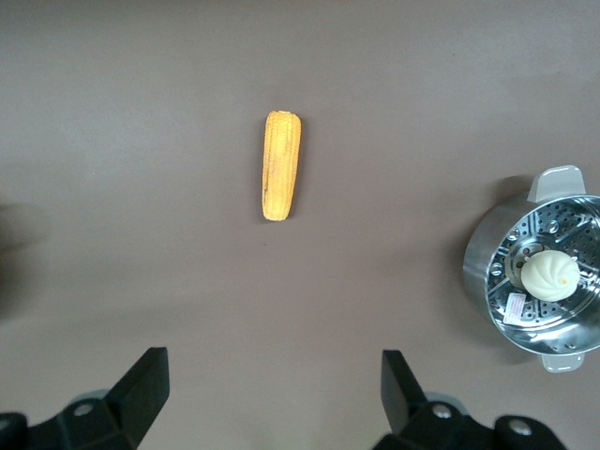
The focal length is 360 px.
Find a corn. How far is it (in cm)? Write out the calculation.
Pixel: (282, 128)
Edges: (275, 220), (284, 112)
Size in pixels = sqrt((284 - 275)**2 + (220 - 112)**2) = 108 px
Actual size ~ 15.3 cm
Depth = focal length * actual size / size in pixels = 360 * 15.3 / 108 = 51.0 cm
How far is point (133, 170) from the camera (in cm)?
55.2
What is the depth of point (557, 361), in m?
0.56
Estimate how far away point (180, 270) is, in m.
0.59
